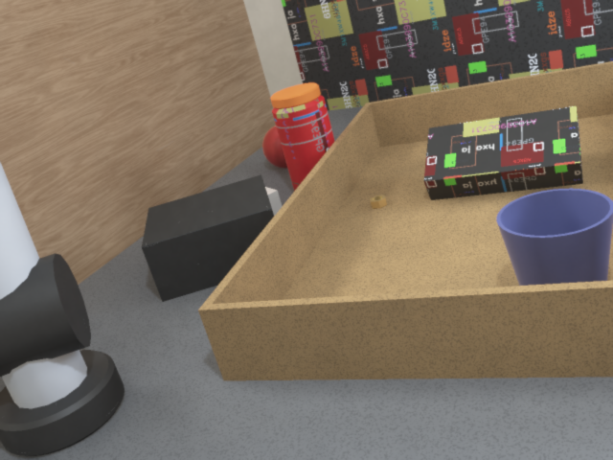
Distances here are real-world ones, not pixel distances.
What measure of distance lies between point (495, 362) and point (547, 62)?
0.857m

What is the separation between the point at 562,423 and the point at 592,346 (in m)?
0.061

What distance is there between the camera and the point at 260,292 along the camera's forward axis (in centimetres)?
70.0

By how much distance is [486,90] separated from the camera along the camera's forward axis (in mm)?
1037

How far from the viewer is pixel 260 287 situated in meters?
0.700

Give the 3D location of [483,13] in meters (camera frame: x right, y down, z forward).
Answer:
(0.313, -0.383, 1.257)

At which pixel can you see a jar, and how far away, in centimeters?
[302, 128], 95.3 centimeters

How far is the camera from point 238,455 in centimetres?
54.0

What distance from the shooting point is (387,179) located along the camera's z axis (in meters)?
0.988

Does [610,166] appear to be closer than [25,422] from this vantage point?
No

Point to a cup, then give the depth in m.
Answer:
[562, 249], 0.542 m

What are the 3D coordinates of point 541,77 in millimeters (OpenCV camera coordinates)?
(333, -216, 1004)

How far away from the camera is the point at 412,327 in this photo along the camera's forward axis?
0.548 m

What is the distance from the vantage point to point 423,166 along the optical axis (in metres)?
1.000

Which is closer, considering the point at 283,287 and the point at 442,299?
the point at 442,299

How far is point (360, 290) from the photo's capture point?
0.719 meters

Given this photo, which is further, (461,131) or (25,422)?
(461,131)

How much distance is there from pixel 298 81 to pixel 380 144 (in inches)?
152.11

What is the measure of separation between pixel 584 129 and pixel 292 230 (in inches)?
17.97
